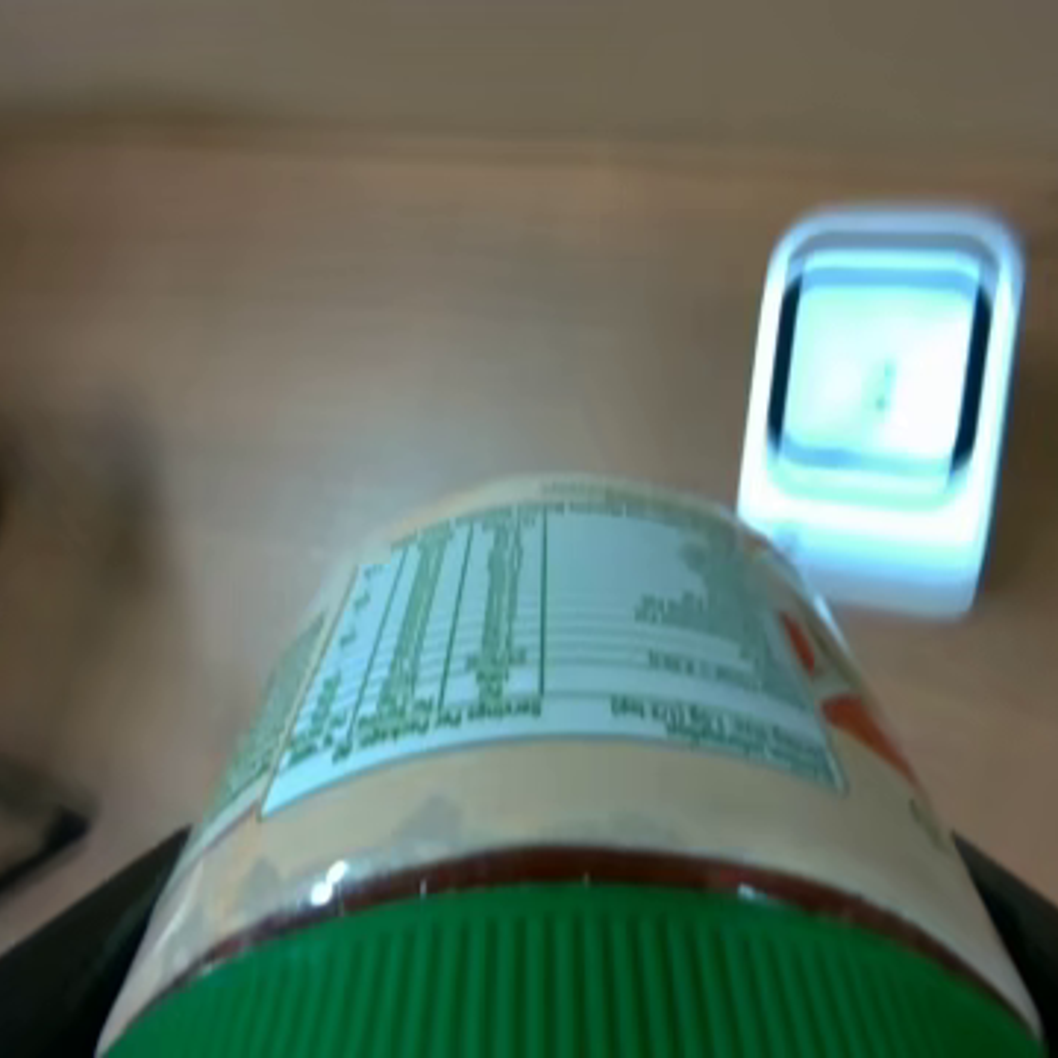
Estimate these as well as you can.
The real width of the scanner is roughly 9.0 cm.
The physical length of the scanner comes to roughly 14.9 cm.
The vector from the scanner seen at [889, 398] to the jar seen at [580, 768] has a length of 30.8 cm.
